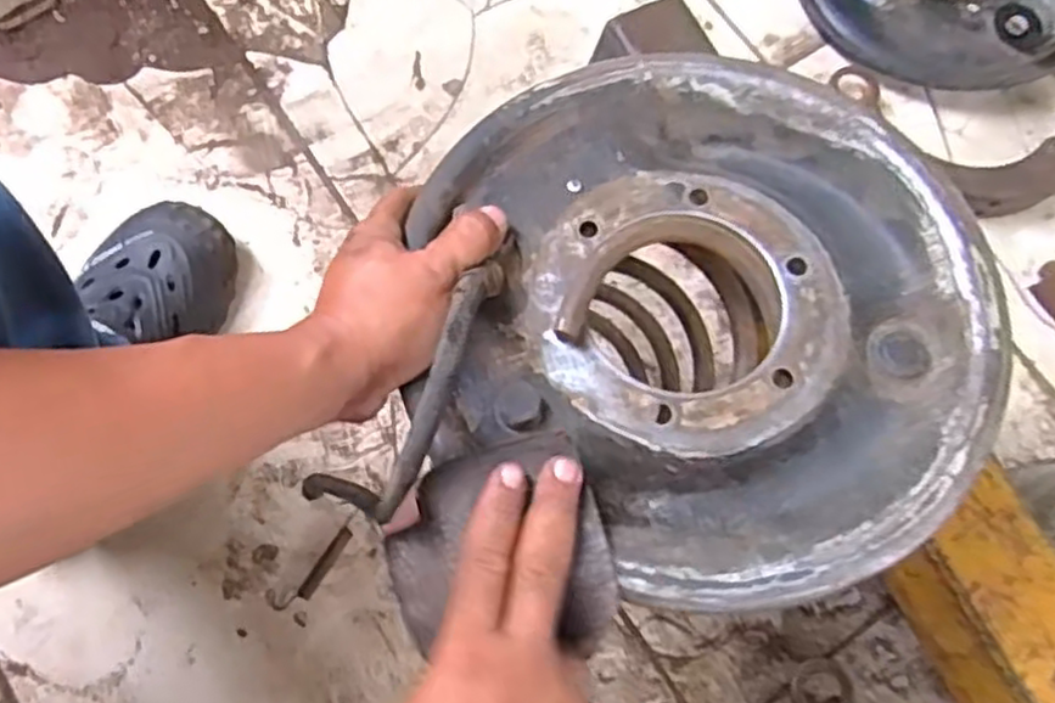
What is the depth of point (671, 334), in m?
0.377
